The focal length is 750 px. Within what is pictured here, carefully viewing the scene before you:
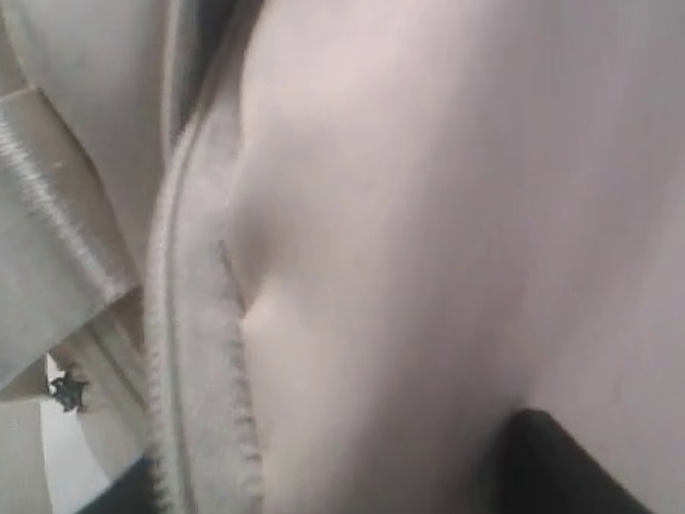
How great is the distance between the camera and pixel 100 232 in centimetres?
13.2

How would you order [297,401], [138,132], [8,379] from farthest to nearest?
1. [8,379]
2. [138,132]
3. [297,401]

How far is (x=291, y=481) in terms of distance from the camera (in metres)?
0.082

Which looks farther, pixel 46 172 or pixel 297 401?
pixel 46 172

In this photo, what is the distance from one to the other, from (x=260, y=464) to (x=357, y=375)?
0.047 ft

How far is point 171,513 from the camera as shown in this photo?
0.084m

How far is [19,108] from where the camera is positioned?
0.433 feet

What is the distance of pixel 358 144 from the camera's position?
3.47 inches

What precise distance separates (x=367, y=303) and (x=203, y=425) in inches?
0.88

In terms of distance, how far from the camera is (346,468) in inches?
3.31

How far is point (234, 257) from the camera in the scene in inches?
3.45

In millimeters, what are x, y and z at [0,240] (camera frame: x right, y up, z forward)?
(-59, 3, 134)

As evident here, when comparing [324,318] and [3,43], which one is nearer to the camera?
[324,318]

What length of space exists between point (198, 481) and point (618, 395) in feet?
0.306

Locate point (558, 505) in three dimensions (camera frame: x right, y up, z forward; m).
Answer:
(0.026, -0.030, 0.091)

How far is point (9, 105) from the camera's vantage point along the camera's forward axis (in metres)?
0.132

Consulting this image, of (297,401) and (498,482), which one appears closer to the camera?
(297,401)

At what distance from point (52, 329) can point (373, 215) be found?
0.237ft

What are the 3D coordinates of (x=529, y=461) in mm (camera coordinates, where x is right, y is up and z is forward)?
(25, -28, 102)

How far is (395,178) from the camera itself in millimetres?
89

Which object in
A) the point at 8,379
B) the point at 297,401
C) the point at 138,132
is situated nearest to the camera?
the point at 297,401

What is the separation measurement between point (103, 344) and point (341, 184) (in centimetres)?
6.8
